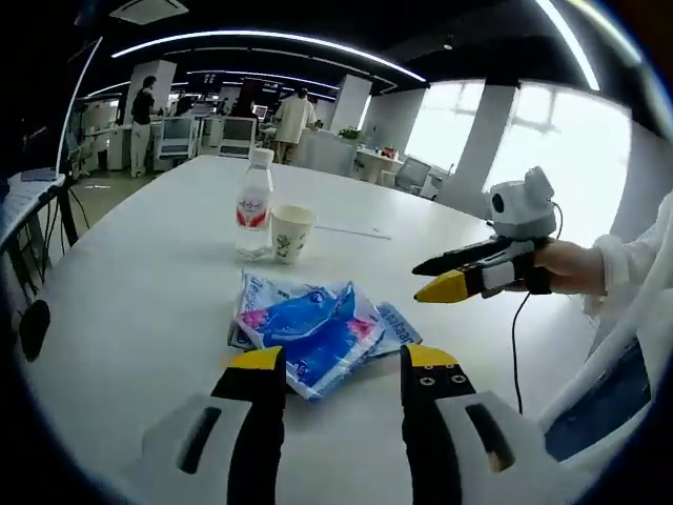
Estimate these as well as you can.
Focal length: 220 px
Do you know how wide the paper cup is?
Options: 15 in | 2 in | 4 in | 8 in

2 in

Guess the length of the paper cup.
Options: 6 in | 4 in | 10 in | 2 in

4 in

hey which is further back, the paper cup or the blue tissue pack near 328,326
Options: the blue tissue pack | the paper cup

the paper cup

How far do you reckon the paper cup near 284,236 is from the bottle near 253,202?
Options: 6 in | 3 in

3 in

